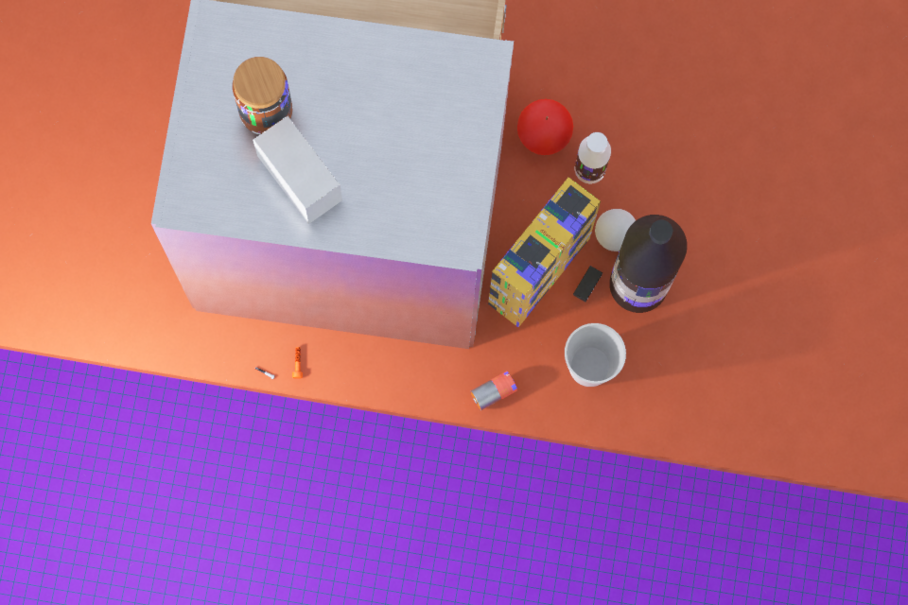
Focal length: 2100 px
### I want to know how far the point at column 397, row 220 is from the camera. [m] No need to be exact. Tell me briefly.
Somewhere near 2.6 metres.

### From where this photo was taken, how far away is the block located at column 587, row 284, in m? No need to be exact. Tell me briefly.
The camera is 3.1 metres from the block located at column 587, row 284.

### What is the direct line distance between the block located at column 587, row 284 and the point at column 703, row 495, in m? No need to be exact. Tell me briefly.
Just about 0.7 metres.

